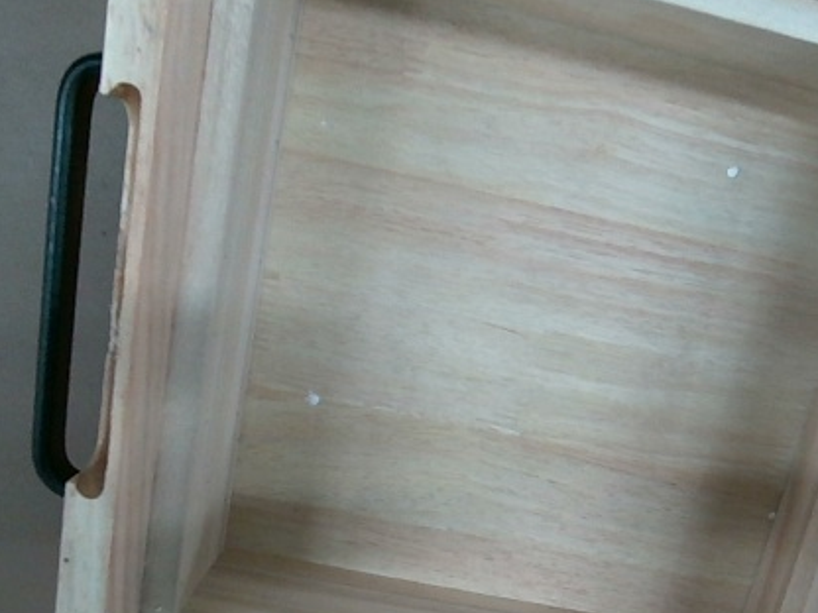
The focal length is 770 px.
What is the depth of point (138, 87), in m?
0.219
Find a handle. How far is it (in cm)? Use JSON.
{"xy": [79, 89], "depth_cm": 26.0}
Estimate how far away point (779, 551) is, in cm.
36.5
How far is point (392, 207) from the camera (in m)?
0.329
